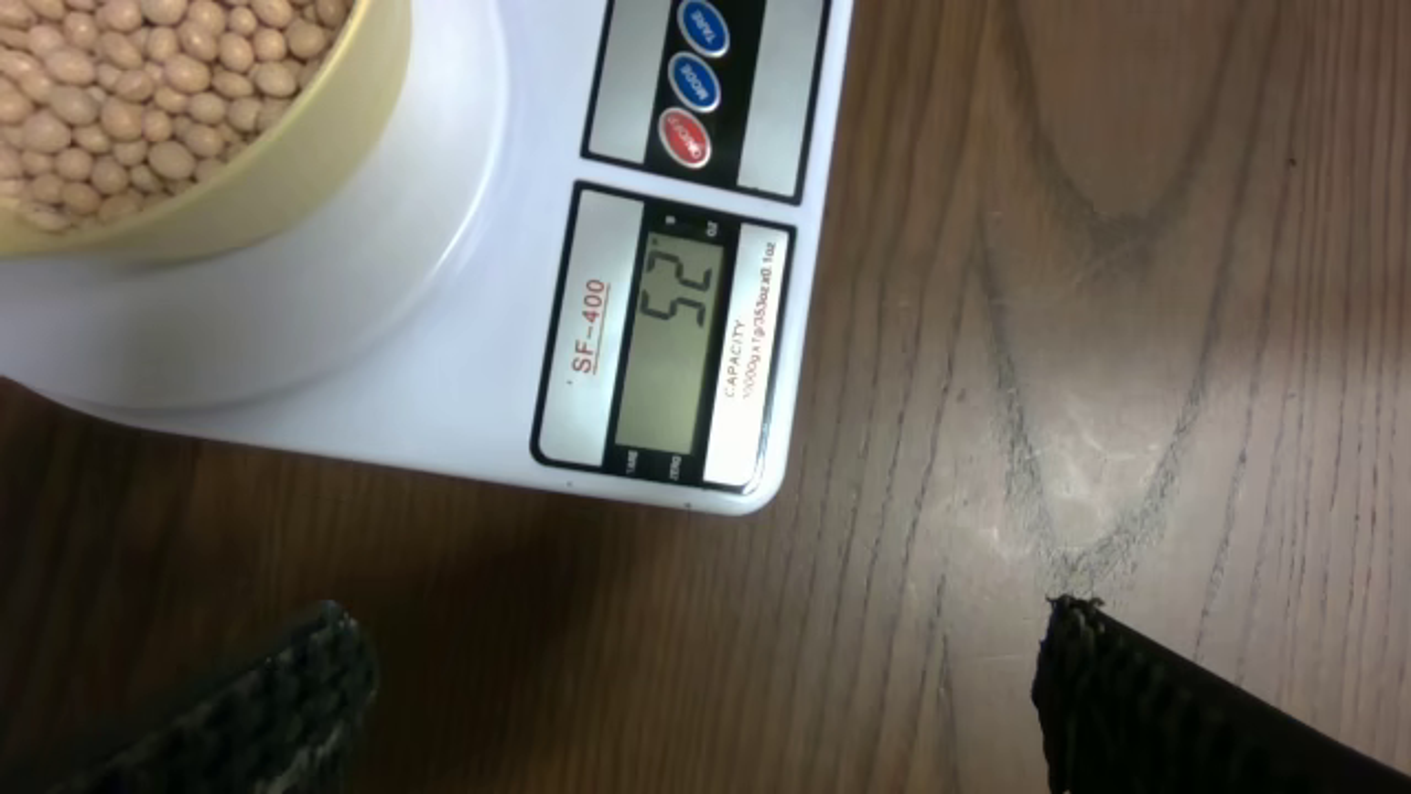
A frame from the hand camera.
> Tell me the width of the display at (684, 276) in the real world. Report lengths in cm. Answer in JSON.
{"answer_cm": 1.9}
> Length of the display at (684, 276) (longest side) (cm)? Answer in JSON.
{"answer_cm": 5.1}
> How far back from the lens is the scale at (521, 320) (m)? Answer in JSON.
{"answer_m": 0.167}
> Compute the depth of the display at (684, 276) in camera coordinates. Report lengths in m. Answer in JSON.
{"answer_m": 0.176}
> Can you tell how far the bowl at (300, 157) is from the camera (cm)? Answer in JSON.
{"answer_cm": 11.8}
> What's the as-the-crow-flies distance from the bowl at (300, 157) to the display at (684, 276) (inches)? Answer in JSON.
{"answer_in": 3.3}
